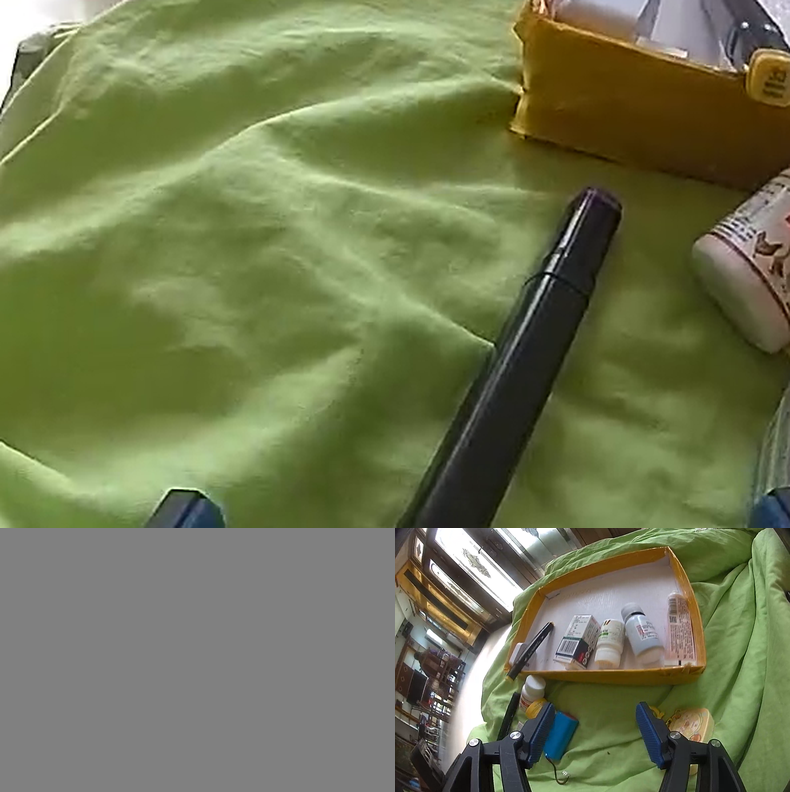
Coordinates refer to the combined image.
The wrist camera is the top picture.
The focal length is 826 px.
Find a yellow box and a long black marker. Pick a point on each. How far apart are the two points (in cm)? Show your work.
Yellow box: at (659, 116), depth ≈ 22.2 cm
Long black marker: at (470, 458), depth ≈ 15.6 cm
Gap across the image ≈ 9.4 cm
Depth gap = 22.2 - 15.6 = 6.6 cm
Distance = √(gap across the image² + depth gap²) = √(9.4² + 6.6²) = 11.5 cm
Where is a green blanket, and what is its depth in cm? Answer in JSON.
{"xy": [258, 232], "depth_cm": 17.5}
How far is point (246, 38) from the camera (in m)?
0.23
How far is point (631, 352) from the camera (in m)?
0.20
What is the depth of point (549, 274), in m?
0.19
